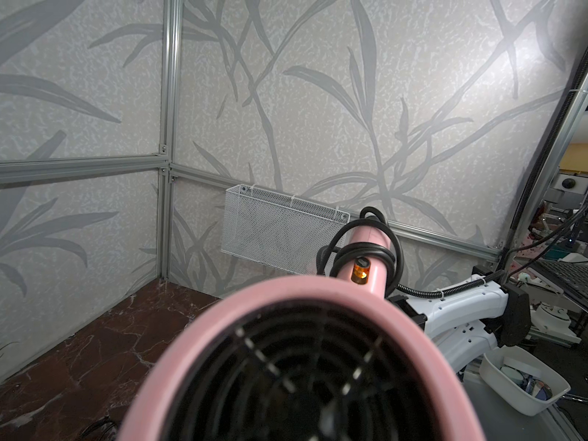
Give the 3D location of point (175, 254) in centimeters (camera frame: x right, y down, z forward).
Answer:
(-42.4, 11.4, 92.4)

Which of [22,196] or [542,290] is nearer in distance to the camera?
[22,196]

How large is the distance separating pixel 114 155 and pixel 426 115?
813 mm

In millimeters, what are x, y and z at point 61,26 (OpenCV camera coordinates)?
(-438, -345, 498)

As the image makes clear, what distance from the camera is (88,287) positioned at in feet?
2.258

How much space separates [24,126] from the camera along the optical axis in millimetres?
486

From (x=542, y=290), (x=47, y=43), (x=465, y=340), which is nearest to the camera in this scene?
(x=465, y=340)

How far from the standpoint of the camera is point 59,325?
2.082 ft

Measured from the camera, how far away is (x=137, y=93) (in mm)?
680

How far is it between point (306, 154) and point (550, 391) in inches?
38.17

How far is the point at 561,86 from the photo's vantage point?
53.5 centimetres

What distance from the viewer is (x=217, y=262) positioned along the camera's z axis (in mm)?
891

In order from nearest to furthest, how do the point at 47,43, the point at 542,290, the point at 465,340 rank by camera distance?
1. the point at 465,340
2. the point at 47,43
3. the point at 542,290

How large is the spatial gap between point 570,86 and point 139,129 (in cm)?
107.8

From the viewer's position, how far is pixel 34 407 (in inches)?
19.28

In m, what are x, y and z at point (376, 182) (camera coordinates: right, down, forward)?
(0.238, -0.102, 0.695)

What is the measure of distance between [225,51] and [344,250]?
744 mm

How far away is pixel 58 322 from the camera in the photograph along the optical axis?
2.077ft

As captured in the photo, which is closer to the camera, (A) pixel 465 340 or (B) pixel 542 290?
(A) pixel 465 340

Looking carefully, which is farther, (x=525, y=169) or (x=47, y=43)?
(x=525, y=169)

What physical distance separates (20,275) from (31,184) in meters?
0.176

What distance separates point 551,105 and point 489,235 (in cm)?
32.1

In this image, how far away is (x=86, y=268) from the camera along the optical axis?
2.201 ft
